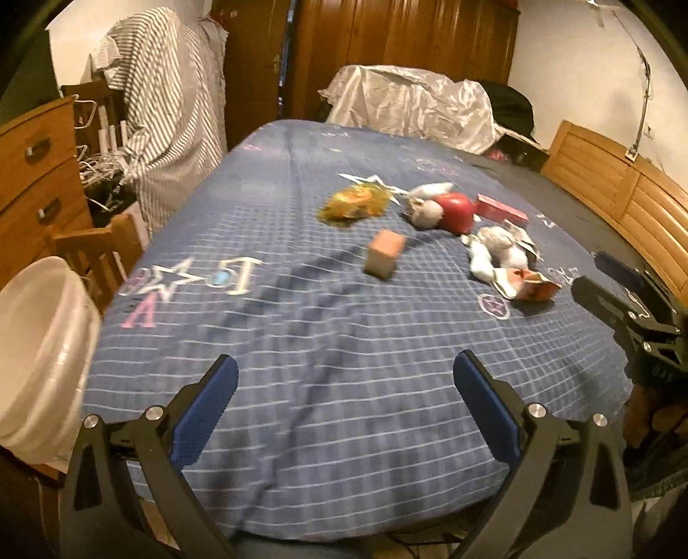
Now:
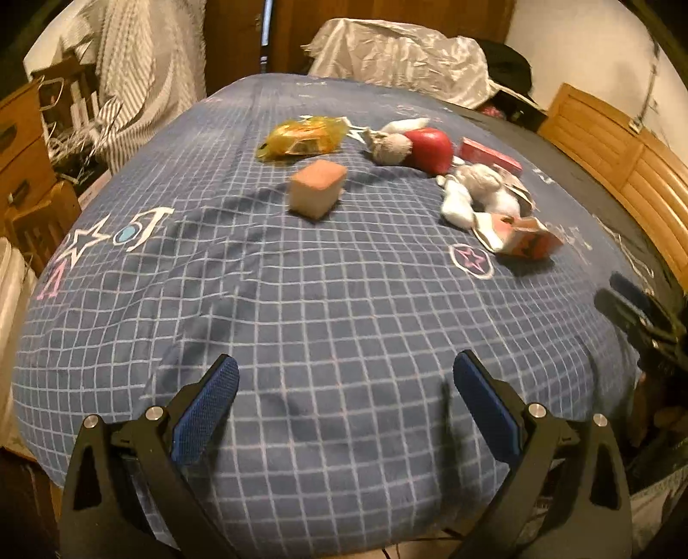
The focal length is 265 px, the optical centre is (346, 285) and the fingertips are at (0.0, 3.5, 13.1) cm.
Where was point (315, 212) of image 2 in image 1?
[383, 272]
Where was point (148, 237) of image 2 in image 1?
[245, 283]
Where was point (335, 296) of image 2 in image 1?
[411, 334]
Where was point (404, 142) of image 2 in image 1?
[437, 209]
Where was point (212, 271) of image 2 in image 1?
[318, 316]
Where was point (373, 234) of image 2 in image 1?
[426, 290]
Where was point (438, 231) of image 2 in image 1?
[469, 285]
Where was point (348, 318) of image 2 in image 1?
[421, 349]
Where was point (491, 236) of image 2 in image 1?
[506, 286]
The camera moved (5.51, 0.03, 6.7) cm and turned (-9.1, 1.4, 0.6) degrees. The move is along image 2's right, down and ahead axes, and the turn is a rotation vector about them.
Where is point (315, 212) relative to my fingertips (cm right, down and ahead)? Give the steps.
Match in image 1: (383, 272)
Lens distortion: small
Corrected for the turn = (383, 272) rotated by (9.1, -1.4, -0.6) degrees = (377, 229)
Disparity in x = 377 - 315 = 62 px
Pixels from centre = 377 - 346 = 31 px
Depth = (focal length * move right - pixels from centre * move ahead) / disparity = (265 * 5.51 - 31 * 6.7) / 62 = (1460.15 - 207.7) / 62 = 1252.45 / 62 = 20.2 cm
Right of the camera = (x - centre x) * depth / focal length = (315 - 346) * 20.2 / 265 = -2.4 cm
Down from the camera = (y - centre y) * depth / focal length = (212 - 285) * 20.2 / 265 = -5.6 cm
Offset = (right, down, depth) - fingertips = (-2.4, -5.6, 20.2) - (0.0, 3.5, 13.1) = (-2.4, -9.1, 7.1) cm
Would the fingertips close on that exact spot? no
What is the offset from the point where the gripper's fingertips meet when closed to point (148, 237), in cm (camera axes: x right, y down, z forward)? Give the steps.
Match in image 1: (245, 283)
Lens distortion: too large to triangulate
Depth ≈ 15.5 cm
Right of the camera ≈ -14.9 cm
Down from the camera ≈ -3.6 cm
Offset = (right, down, depth) - fingertips = (-14.9, -3.6, 15.5) - (0.0, 3.5, 13.1) = (-14.9, -7.1, 2.4) cm
Would the fingertips close on that exact spot? no
